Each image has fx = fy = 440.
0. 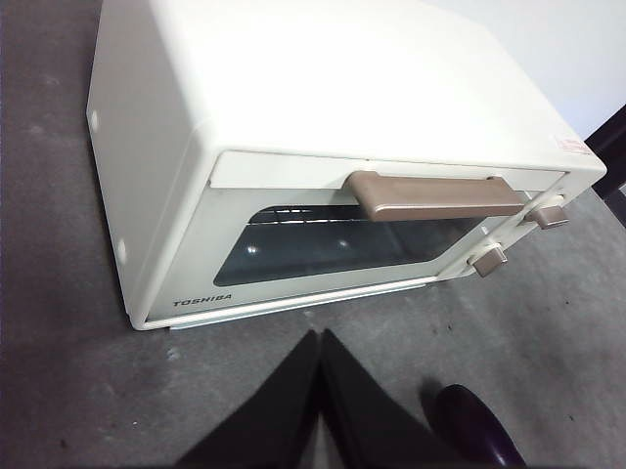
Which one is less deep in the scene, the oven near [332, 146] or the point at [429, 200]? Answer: The oven near [332, 146]
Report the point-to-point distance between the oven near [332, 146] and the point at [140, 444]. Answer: 22.4 centimeters
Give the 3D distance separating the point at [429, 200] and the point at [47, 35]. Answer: 45.4 centimeters
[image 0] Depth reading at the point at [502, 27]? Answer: 65.4 centimeters
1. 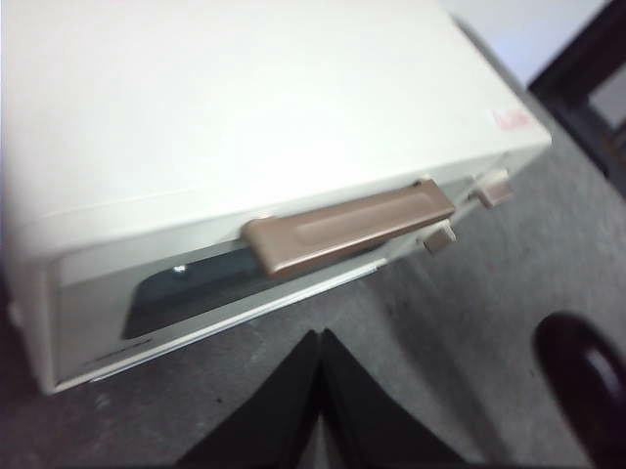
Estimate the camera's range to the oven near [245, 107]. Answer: 22.1 centimeters
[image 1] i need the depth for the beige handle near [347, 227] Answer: 22.5 centimeters
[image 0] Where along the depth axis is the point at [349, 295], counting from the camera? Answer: 41.4 centimeters
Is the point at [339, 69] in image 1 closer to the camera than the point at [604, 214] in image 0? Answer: Yes
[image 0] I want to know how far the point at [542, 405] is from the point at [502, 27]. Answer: 51.8 centimeters
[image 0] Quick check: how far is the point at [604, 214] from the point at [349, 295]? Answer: 73.2 centimeters
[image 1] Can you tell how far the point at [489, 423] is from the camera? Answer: 43.7 centimeters
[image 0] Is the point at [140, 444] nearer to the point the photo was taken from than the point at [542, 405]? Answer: Yes
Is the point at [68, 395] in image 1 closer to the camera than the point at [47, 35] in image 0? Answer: Yes
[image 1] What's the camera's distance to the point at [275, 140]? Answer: 21.8 centimeters
